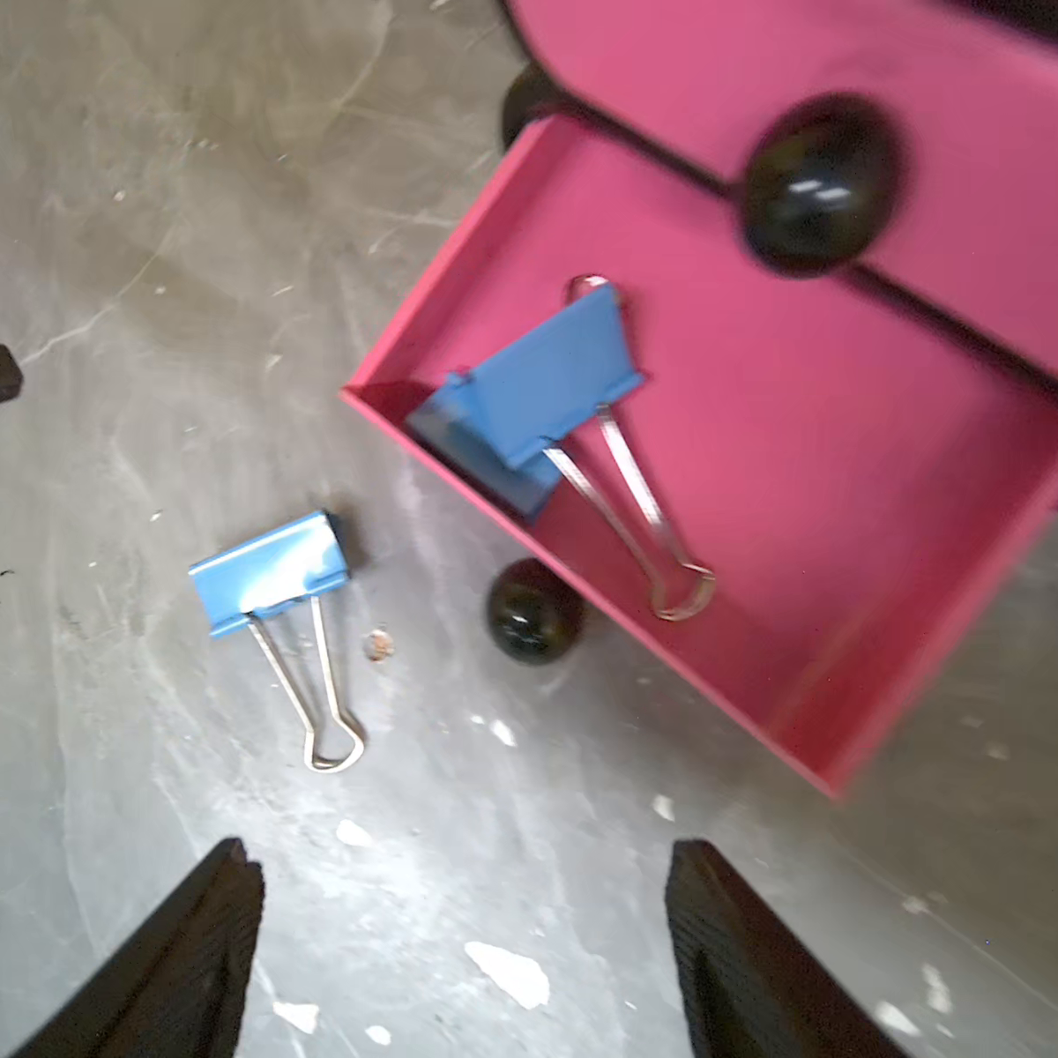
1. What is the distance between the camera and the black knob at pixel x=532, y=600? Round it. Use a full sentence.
Measured from the camera, the black knob at pixel x=532, y=600 is 7 in away.
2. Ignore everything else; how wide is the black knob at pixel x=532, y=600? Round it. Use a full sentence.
The width of the black knob at pixel x=532, y=600 is 1 in.
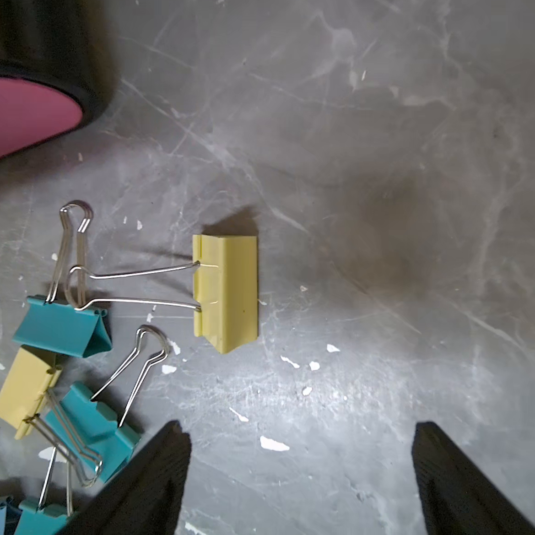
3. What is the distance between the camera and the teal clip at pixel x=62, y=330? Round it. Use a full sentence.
Measured from the camera, the teal clip at pixel x=62, y=330 is 7 in away.
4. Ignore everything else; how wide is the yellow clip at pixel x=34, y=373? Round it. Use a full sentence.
The width of the yellow clip at pixel x=34, y=373 is 1 in.
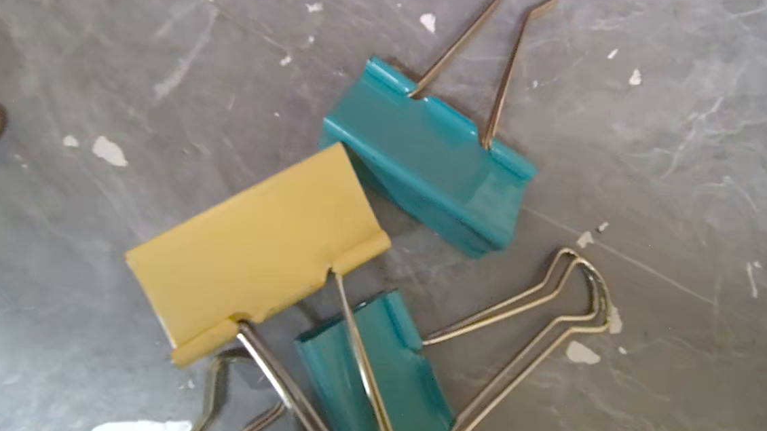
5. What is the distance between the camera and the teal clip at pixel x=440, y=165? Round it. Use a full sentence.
Measured from the camera, the teal clip at pixel x=440, y=165 is 4 in away.
